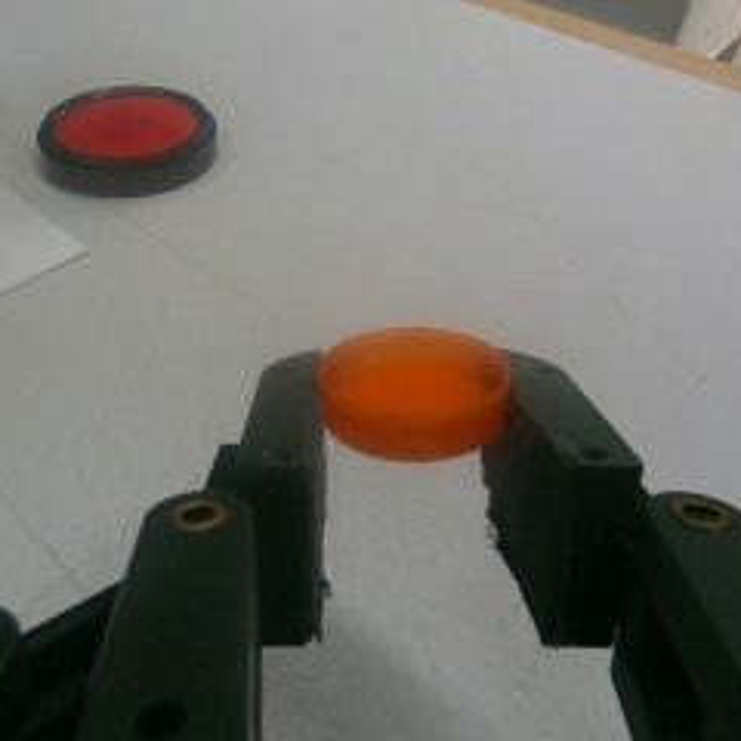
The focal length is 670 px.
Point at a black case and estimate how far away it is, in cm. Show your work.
Position in the image: (125, 134)
Opposite edges: (38, 142), (214, 142)
Apparent span = 214 - 38 = 176 px
Actual span ≈ 6.7 cm
Distance from the camera = focal length · actual span / apparent span = 670 · 6.7 / 176 = 25.5 cm
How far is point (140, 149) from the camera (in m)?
0.253
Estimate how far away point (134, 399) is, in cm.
18.5
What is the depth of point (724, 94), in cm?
34.9
